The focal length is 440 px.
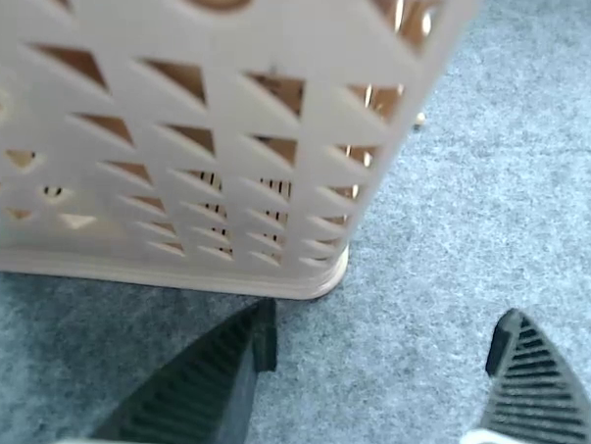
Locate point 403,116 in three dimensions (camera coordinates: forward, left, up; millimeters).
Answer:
(79, -19, 19)

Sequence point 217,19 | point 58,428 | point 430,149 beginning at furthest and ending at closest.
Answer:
point 430,149
point 58,428
point 217,19

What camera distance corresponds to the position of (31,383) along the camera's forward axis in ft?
0.511

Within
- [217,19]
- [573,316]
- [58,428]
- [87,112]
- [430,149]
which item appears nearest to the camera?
[217,19]

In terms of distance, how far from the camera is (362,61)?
0.068 meters

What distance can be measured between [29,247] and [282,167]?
0.372 feet

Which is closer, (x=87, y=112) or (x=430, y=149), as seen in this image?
(x=87, y=112)

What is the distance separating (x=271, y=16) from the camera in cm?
6.2

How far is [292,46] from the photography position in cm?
6.7

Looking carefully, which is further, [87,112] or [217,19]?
[87,112]

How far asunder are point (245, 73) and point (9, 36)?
0.037 metres

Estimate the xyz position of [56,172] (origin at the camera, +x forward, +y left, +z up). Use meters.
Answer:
(0.108, 0.057, 0.012)

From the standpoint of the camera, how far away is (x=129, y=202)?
0.389 feet

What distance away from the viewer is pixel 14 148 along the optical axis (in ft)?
0.325

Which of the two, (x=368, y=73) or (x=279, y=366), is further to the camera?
(x=279, y=366)

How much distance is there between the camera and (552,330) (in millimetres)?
177

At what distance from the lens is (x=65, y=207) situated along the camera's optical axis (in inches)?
4.94

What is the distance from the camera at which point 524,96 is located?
8.92 inches

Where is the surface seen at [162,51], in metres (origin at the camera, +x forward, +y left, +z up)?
(0.070, 0.021, 0.027)

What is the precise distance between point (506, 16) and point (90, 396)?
0.910 feet

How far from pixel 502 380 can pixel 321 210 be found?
0.055 metres

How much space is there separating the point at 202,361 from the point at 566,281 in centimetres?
16.1

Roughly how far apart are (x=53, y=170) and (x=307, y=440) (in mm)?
117
